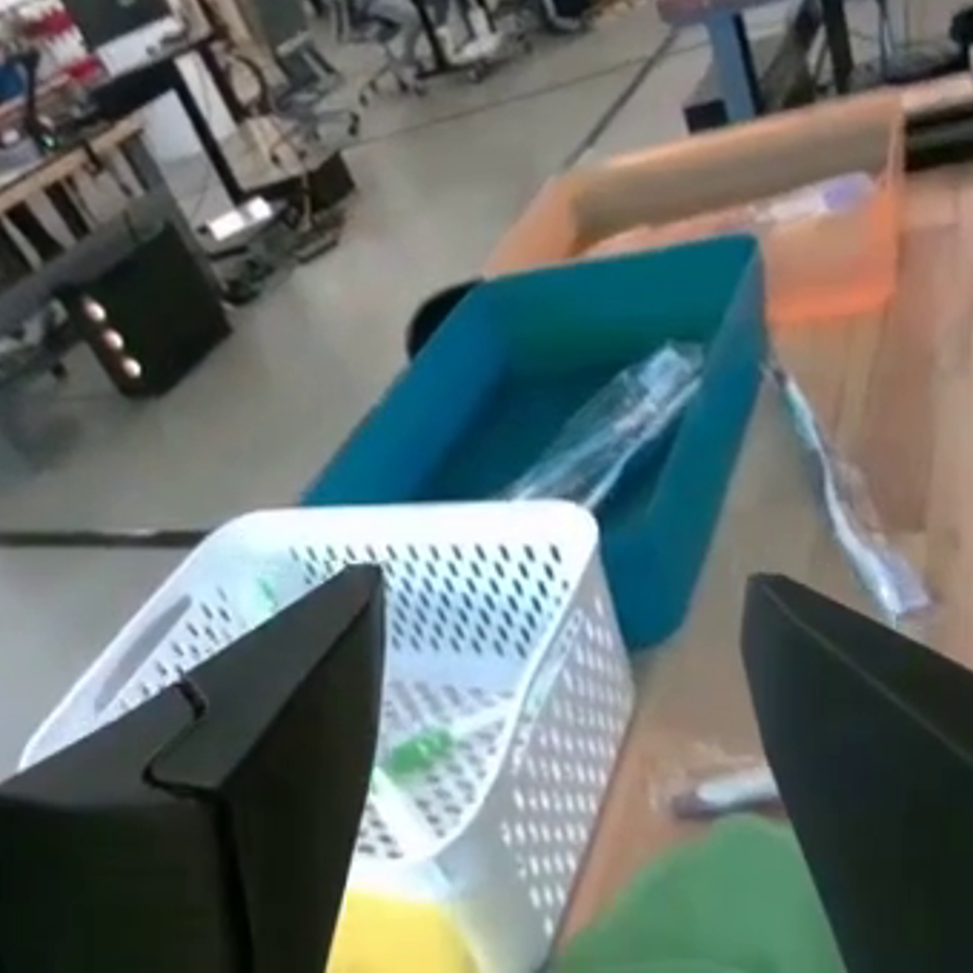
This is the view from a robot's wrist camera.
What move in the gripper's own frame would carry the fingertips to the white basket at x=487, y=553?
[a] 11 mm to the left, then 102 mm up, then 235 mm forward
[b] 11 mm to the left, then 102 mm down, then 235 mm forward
b
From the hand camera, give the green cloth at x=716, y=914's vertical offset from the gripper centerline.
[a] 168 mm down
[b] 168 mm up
a
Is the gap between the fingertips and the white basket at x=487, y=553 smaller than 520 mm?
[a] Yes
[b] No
a
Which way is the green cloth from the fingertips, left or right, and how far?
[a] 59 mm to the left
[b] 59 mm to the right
b
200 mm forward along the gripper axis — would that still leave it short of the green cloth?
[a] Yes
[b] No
b
